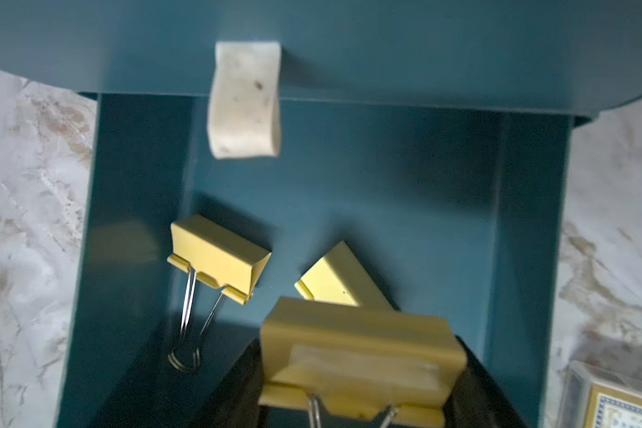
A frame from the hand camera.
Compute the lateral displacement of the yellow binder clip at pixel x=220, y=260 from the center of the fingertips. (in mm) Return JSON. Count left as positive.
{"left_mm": 74}

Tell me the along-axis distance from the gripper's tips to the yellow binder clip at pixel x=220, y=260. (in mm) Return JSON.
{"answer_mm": 66}

